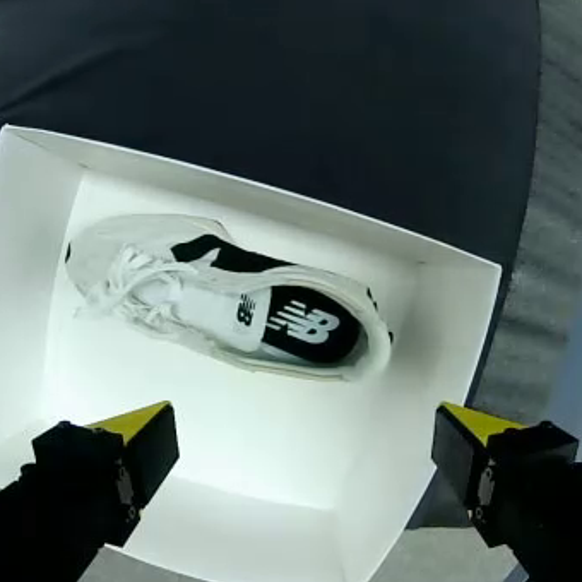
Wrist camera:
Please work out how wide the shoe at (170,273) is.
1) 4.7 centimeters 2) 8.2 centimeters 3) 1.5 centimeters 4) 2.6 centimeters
2) 8.2 centimeters
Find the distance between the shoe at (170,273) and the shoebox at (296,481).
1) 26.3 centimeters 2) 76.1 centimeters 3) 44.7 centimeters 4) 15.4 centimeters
1) 26.3 centimeters
